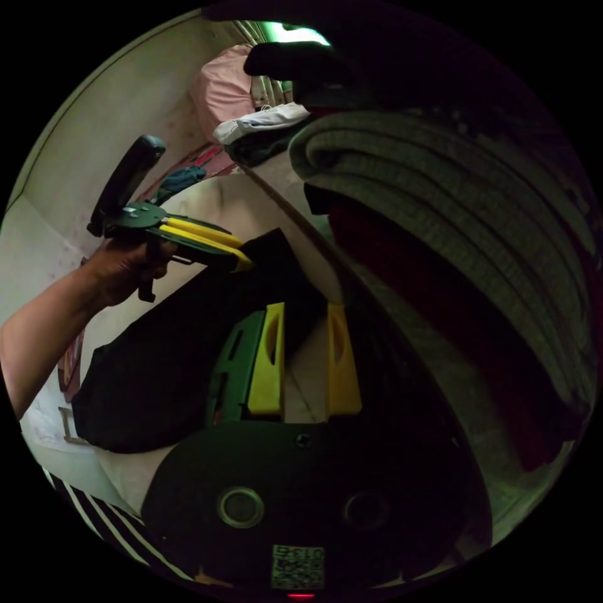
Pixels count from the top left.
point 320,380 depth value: 20 centimetres.
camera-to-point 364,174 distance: 10 centimetres.
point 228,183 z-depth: 44 centimetres.
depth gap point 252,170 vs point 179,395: 9 centimetres.
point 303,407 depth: 19 centimetres.
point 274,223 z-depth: 30 centimetres.
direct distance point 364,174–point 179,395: 36 centimetres.
